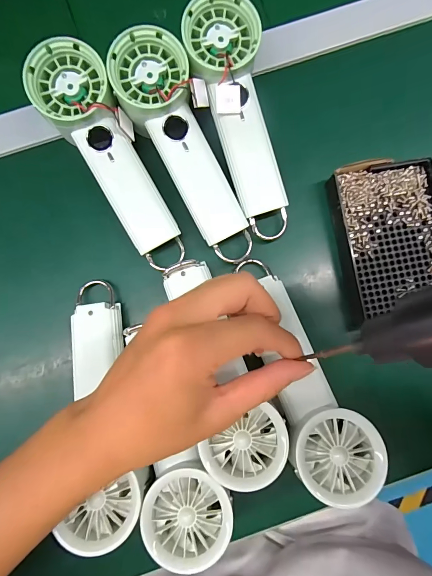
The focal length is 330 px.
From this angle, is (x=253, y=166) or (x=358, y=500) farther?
(x=253, y=166)

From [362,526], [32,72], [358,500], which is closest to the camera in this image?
[358,500]

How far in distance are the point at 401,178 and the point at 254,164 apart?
0.134 meters

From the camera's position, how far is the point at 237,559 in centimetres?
33.2

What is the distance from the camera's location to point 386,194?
298mm

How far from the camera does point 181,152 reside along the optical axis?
0.919ft

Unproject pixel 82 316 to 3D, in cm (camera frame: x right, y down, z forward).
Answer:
(-11.0, 2.3, 27.3)

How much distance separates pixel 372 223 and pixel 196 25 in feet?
0.741

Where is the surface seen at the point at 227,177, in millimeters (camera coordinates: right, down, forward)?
(10, -99, 295)

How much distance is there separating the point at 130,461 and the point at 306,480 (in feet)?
0.411

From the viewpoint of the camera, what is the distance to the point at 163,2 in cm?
33.9

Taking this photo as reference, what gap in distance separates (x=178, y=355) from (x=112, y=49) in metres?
0.251

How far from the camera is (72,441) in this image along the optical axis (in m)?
0.181

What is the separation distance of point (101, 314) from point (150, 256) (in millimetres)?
64

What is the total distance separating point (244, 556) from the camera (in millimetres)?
333

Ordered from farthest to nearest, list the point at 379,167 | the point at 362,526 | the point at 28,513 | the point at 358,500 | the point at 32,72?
the point at 362,526 > the point at 379,167 > the point at 32,72 > the point at 358,500 > the point at 28,513

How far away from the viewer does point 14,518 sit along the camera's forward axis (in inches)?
6.85

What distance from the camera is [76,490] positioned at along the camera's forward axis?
17.7 cm

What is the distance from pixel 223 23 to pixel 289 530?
0.492 meters

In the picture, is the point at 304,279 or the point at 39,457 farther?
the point at 304,279

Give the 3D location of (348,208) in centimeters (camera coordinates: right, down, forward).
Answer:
(11.9, -7.1, 29.6)

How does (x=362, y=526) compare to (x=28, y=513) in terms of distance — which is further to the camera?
(x=362, y=526)

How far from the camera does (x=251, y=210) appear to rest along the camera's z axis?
0.964 feet
